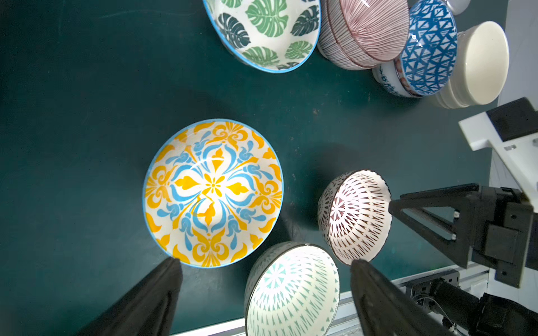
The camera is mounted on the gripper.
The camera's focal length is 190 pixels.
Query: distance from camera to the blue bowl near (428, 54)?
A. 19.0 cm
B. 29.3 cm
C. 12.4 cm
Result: B
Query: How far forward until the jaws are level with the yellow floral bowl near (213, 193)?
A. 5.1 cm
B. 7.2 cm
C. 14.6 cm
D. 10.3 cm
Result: D
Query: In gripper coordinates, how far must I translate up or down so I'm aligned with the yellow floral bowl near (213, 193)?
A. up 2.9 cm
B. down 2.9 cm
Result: B
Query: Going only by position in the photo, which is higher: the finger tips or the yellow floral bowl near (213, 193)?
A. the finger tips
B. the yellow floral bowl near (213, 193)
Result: B
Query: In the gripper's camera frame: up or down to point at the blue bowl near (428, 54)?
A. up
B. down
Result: A
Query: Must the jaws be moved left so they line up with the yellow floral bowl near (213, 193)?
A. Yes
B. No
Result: A
